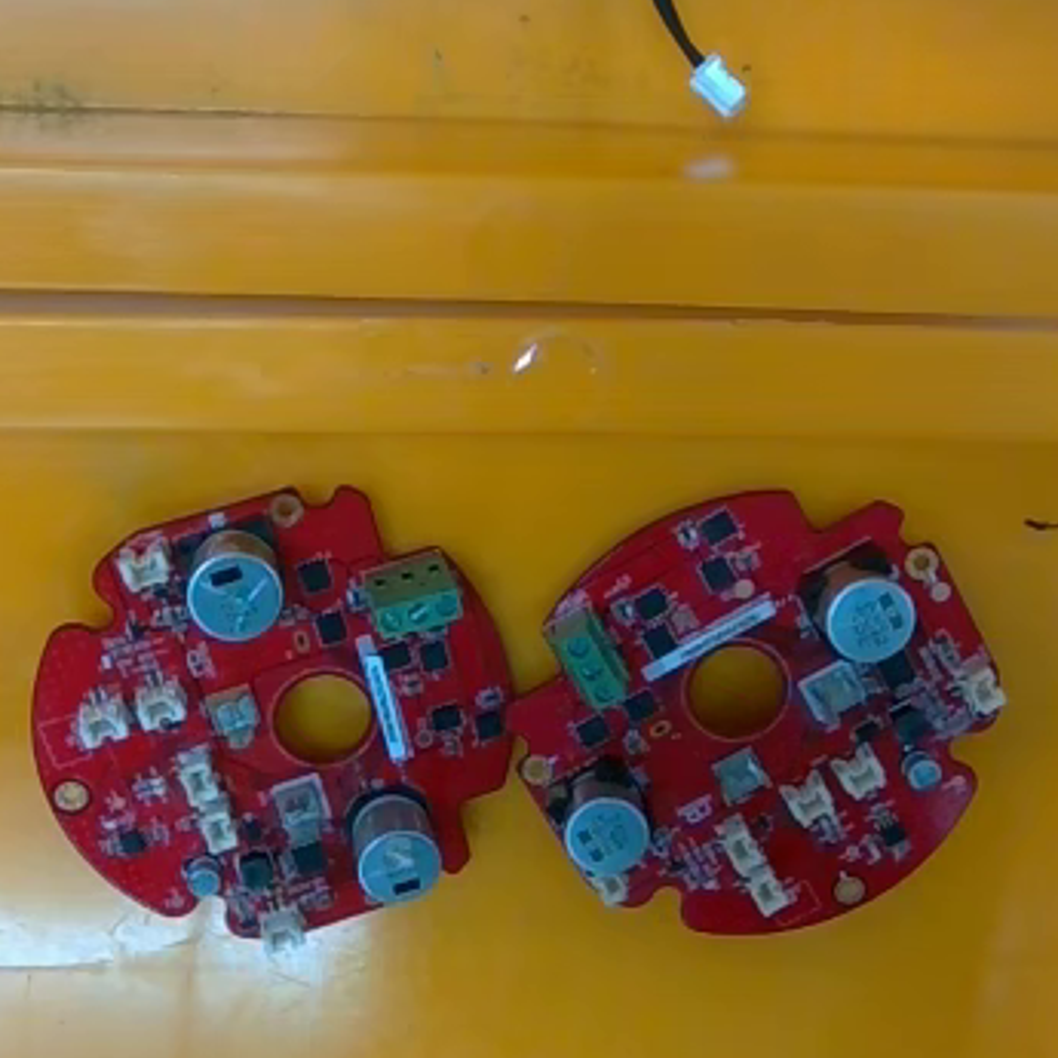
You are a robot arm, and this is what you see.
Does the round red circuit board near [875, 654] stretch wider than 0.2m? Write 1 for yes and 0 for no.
0
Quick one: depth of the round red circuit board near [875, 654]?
0.216m
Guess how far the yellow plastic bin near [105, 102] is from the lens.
0.198m
